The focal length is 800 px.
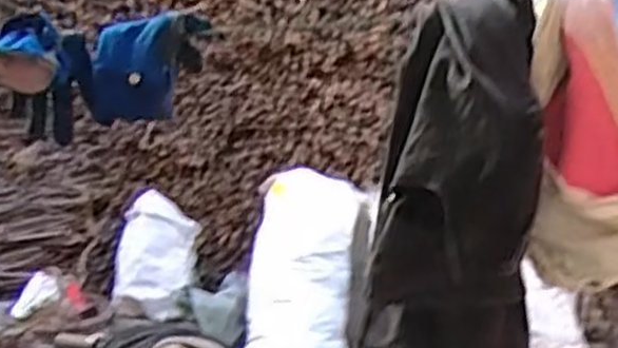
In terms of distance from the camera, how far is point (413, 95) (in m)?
0.921

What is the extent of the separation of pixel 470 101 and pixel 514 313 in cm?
35.7

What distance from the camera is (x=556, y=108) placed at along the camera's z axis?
3.063 feet

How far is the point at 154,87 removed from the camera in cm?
97.2

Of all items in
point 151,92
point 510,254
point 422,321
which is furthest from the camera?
point 422,321

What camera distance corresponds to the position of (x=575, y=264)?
0.926 metres

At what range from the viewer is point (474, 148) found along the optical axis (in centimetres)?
86.5

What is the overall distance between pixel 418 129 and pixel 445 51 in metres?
0.093

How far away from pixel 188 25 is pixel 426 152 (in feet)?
1.139

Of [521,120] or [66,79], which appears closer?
[521,120]

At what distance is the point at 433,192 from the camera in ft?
2.864

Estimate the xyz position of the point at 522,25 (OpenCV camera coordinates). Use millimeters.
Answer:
(239, -165, 918)

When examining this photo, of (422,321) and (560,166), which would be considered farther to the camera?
(422,321)

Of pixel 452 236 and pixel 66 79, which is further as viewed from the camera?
pixel 66 79

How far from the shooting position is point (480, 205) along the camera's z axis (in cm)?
85.4

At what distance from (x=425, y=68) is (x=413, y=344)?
15.80 inches

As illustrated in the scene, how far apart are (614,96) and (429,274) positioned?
0.935 feet

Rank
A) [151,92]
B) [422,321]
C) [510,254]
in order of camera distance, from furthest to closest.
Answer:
[422,321] → [151,92] → [510,254]

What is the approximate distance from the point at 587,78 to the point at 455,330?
0.365 meters

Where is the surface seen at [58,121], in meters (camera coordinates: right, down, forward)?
(-0.343, -0.071, 1.091)

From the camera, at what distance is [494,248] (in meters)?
0.859

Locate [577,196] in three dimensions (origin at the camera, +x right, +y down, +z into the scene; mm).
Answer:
(298, 26, 903)

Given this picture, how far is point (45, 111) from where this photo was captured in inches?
42.02
